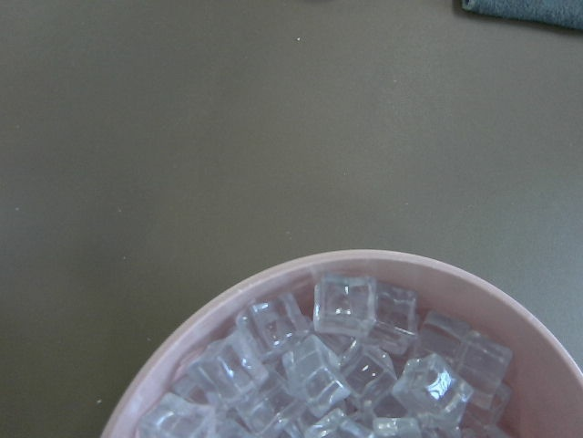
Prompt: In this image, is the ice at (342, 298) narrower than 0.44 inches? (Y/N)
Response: N

